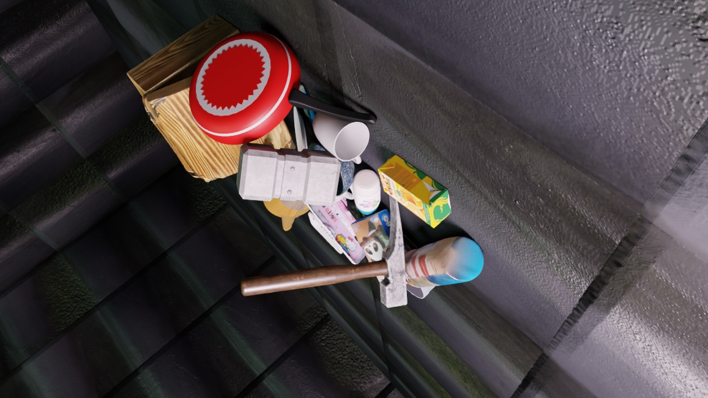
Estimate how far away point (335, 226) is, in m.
1.249
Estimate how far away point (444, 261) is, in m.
0.942
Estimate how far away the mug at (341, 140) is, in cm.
96.4
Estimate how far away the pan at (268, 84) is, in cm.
93.3
